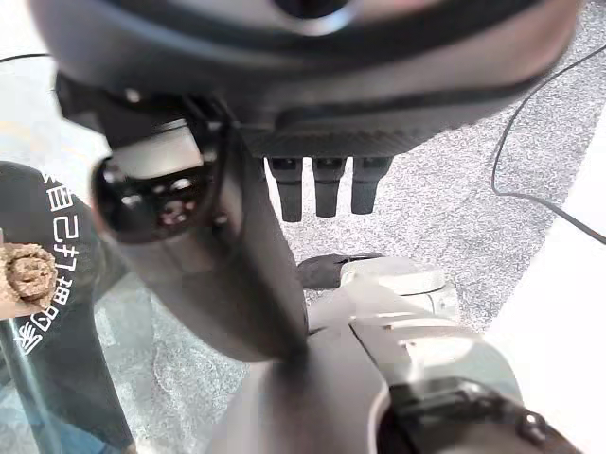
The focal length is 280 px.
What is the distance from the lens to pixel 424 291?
24.1 cm

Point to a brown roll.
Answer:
(27, 273)

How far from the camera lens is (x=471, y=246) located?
1.929 feet

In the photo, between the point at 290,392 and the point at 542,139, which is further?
the point at 542,139

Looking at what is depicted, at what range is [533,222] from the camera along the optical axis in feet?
1.824

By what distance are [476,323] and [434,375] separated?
0.578 meters

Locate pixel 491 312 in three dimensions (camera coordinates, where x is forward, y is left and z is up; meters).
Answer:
(0.557, -0.375, -0.153)

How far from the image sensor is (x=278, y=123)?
0.210 ft

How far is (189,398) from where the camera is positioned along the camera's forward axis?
24.67 inches

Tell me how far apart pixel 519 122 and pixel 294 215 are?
71.2cm

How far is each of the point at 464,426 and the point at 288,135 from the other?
3.28 inches

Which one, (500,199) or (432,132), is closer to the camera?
(432,132)

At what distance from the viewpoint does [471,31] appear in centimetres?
5.0

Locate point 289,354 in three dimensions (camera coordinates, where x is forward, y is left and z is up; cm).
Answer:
(9.1, 0.4, -3.8)

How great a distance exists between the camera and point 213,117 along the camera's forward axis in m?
0.060

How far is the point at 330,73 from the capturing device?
0.053 m

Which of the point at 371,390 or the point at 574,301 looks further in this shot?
the point at 574,301
